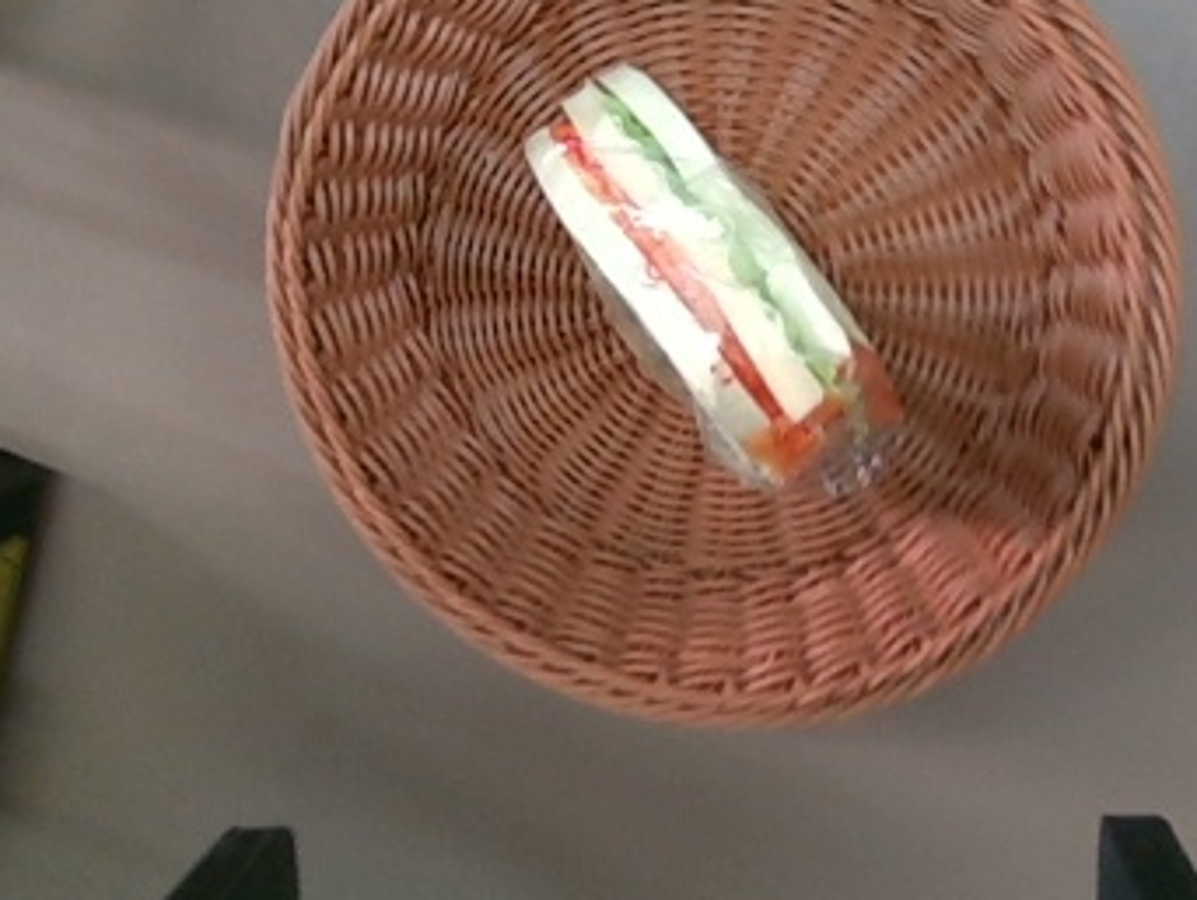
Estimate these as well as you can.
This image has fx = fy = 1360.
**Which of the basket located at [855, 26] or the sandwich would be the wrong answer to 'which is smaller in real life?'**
the basket

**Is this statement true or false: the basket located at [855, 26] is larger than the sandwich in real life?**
true

